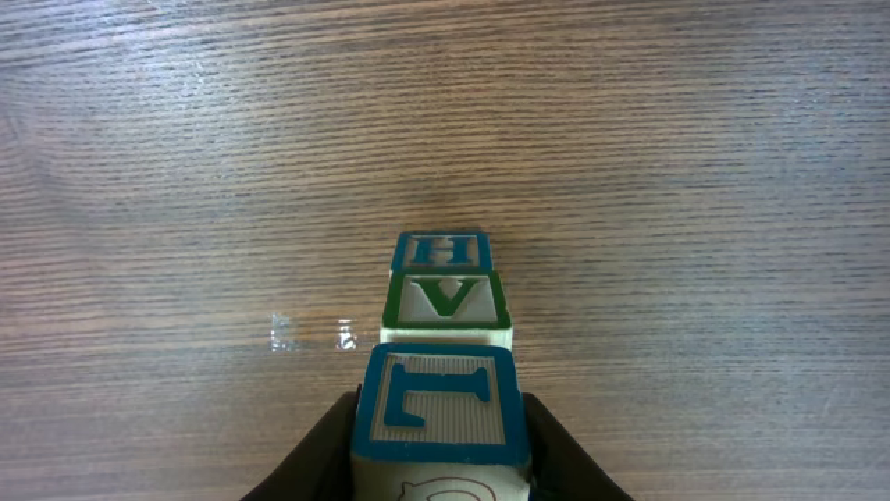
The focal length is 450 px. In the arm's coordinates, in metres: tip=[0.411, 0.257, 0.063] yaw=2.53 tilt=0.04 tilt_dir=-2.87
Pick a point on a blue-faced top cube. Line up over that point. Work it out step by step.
Blue-faced top cube: pixel (447, 249)
Going straight down, the gripper lands at: (437, 268)
Gap right in the image ≈ 0.002 m
Gap up in the image ≈ 0.016 m
Image right, in the arm's axes = (cos(yaw), sin(yaw)) = (cos(2.53), sin(2.53)) = (-0.819, 0.574)
Image up, in the arm's axes = (-sin(yaw), cos(yaw)) = (-0.574, -0.819)
Move = gap right × image right + gap up × image up = 0.002 × (-0.819, 0.574) + 0.016 × (-0.574, -0.819) = (-0.011, -0.012) m
Goal = tip + move = (0.411, 0.257) + (-0.011, -0.012) = (0.400, 0.245) m
Distance to move = √((-0.011)² + (-0.012)²) = 0.016 m
Lined up before the move (within 0.02 m)? 0.016 < 0.02, so yes
